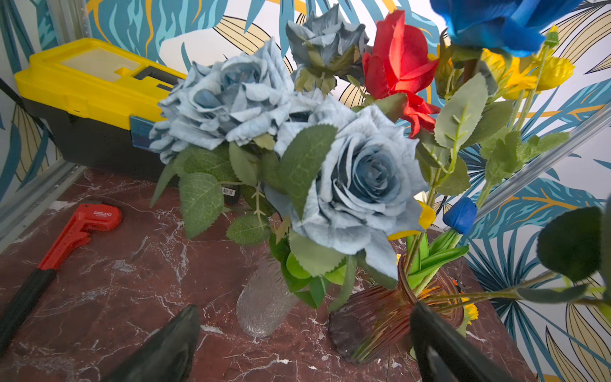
### Sweeping the red rose at 399,56 away from the red wrench at 79,228 means moving it which way in the image, left or right?
right

### To crop this photo so the red rose at 399,56 stays in but the red wrench at 79,228 is cut off, which side should I trim from, left or right?
left

### Under the convention that brightness falls off with distance from the lens in a depth image, which object shows up more brightly, the red rose at 399,56 or the red wrench at 79,228?
the red rose

